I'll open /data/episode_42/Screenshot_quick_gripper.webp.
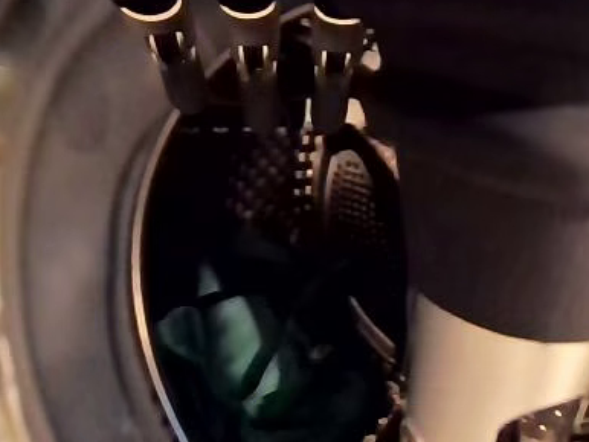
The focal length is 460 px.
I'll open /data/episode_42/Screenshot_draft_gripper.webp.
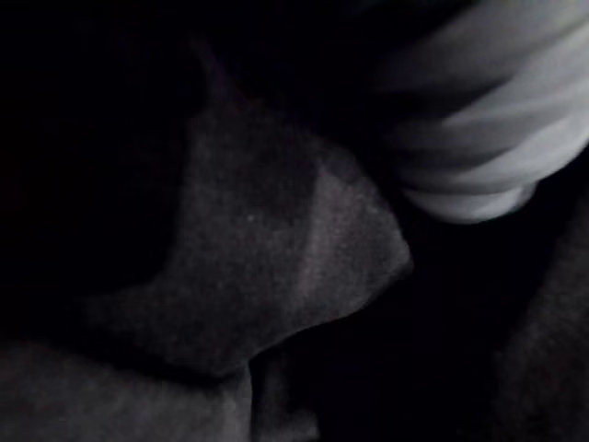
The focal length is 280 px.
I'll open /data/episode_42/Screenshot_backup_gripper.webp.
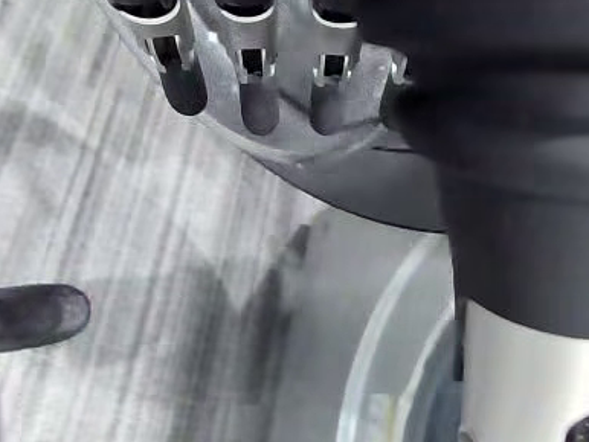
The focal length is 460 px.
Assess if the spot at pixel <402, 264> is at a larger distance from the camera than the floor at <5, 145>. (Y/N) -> N.
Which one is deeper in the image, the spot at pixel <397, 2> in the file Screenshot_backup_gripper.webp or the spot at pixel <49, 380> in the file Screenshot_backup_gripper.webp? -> The spot at pixel <49, 380> in the file Screenshot_backup_gripper.webp.
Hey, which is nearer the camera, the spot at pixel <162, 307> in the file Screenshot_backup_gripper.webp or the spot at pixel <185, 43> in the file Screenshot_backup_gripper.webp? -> The spot at pixel <185, 43> in the file Screenshot_backup_gripper.webp.
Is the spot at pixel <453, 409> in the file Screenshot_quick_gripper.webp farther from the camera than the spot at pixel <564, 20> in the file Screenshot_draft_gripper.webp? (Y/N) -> Y.
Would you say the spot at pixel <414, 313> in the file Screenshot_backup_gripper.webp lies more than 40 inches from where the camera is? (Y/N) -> N.
